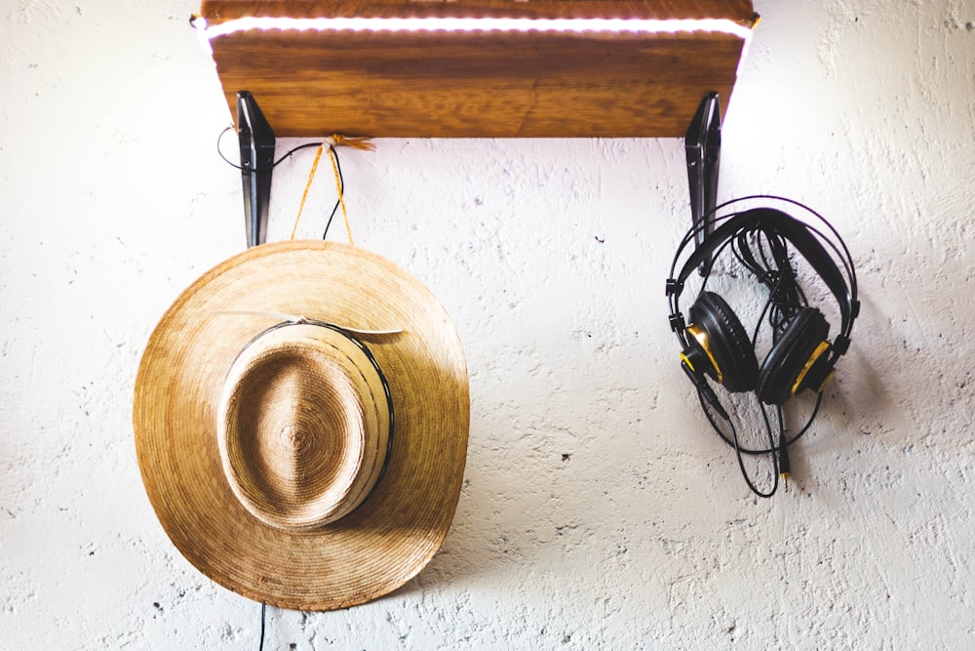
Is the straw hat set back farther from the camera than the black headphones? Return a boolean. -> False
Depth estimate for the headphone headband, please. Use millimeters. Just the number. -> 961
What's the camera's distance to the point at column 639, row 392 in millimeters? Just the number. -> 1021
Could you figure out which of the hat crown and the point at column 730, row 475 is farther away? -> point at column 730, row 475
For this image, determine the depth of the point at column 910, row 314. Use millimeters. Just the number. -> 1043
Which has the larger distance to the camera, the headphone ear cup near column 724, row 343 or the point at column 528, row 120? -> point at column 528, row 120
How far apart, point to point, are the straw hat near column 305, row 426 and the headphone headband near column 791, row 235 in millimeters? Just the number. -> 553
